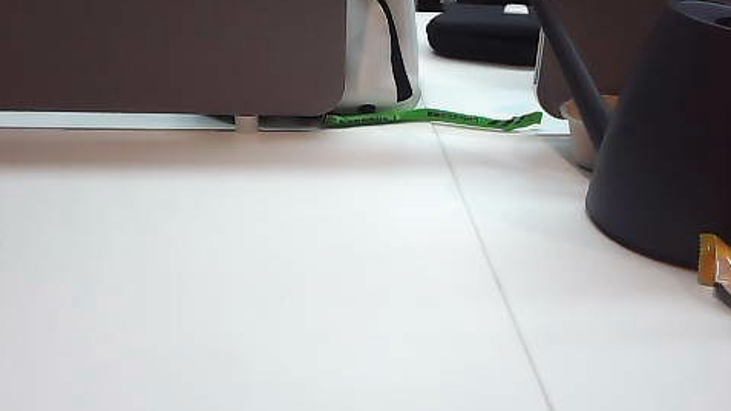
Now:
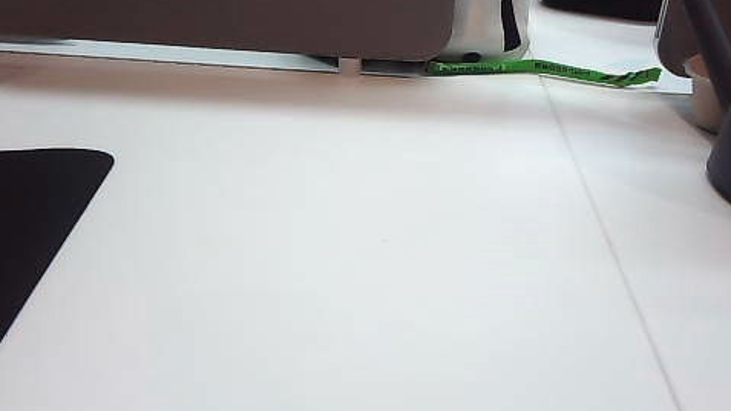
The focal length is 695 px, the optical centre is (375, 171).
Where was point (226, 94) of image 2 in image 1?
[119, 158]
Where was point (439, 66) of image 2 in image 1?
[335, 119]
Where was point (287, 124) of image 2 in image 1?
[184, 186]
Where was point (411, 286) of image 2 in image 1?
[310, 342]
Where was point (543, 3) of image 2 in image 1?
[435, 53]
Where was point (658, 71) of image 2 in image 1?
[539, 114]
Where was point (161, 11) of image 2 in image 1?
[49, 77]
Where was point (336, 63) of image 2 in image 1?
[233, 121]
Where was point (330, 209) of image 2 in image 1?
[228, 270]
